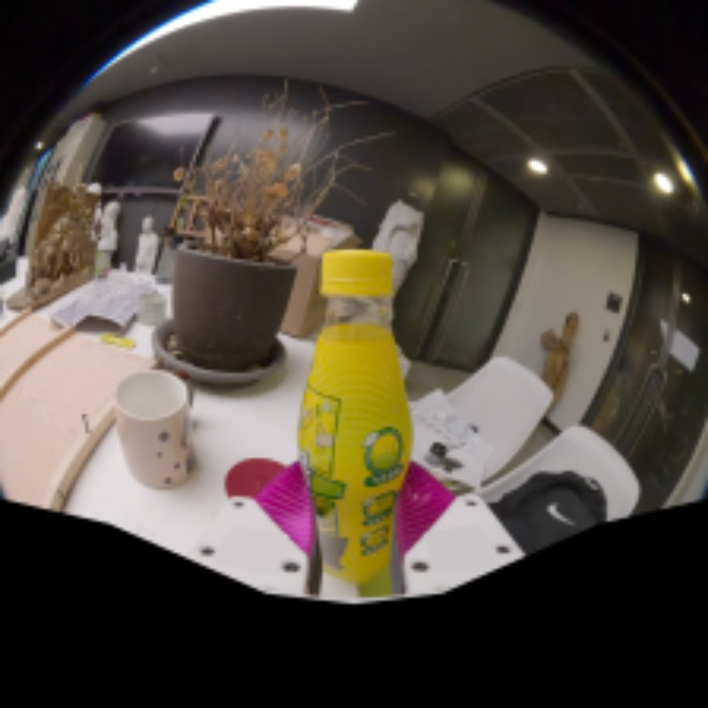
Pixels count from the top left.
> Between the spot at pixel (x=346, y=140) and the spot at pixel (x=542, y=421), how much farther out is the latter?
That's about 0.71m.
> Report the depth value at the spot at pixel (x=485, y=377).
Approximately 1.11m.
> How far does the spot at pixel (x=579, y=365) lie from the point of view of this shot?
Around 2.39m.
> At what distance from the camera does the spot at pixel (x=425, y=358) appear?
About 3.47m from the camera.
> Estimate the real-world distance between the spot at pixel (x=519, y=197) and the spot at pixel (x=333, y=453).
It comes to 4.20m.
